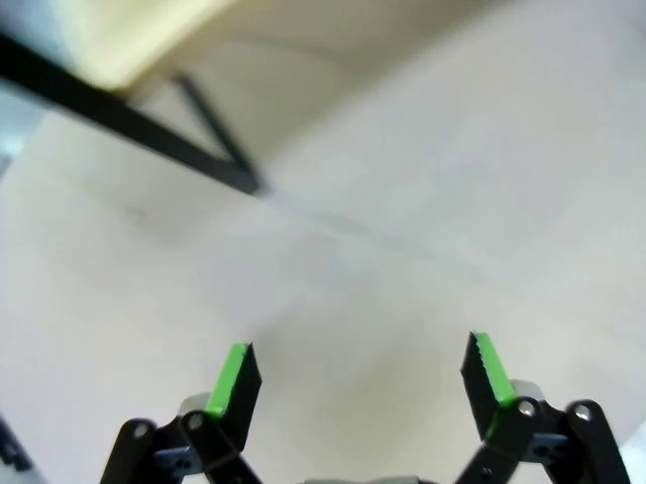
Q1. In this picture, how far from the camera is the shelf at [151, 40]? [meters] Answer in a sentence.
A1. The shelf at [151, 40] has a depth from the camera of 0.080 metres.

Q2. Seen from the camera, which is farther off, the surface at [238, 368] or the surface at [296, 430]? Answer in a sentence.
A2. For the surface at [238, 368] versus the surface at [296, 430], the deeper object is the surface at [296, 430].

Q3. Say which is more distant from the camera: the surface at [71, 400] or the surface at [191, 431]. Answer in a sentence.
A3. From the camera's viewpoint, the farther of the surface at [71, 400] and the surface at [191, 431] is the surface at [71, 400].

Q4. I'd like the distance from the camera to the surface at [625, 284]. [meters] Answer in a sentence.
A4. Along the camera's viewing axis, the surface at [625, 284] is 0.216 metres out.

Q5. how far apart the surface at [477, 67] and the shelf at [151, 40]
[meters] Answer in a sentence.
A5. A straight line from the surface at [477, 67] to the shelf at [151, 40] would be 0.231 metres long.

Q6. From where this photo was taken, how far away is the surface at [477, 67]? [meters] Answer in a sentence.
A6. The surface at [477, 67] is at a depth of 0.229 metres.

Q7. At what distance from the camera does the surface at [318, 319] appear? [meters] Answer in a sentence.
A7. The estimated depth of the surface at [318, 319] from the camera is 0.238 metres.

